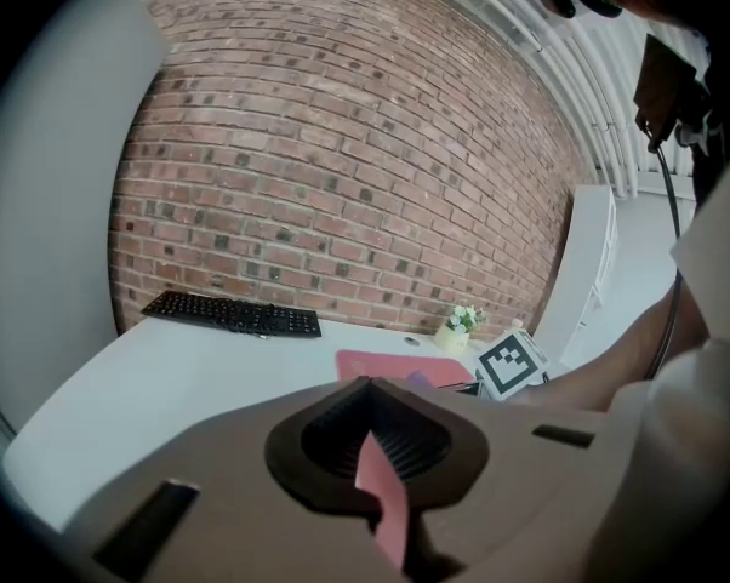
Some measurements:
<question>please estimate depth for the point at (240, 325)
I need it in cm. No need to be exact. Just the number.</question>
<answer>36</answer>
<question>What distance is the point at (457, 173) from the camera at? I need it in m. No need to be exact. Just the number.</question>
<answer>0.55</answer>
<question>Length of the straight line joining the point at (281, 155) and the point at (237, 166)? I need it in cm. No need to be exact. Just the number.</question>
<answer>13</answer>
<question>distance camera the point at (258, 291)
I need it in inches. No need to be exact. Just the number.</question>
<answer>20</answer>
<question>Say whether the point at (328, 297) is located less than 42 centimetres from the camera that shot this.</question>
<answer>no</answer>
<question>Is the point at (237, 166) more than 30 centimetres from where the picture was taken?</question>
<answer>yes</answer>
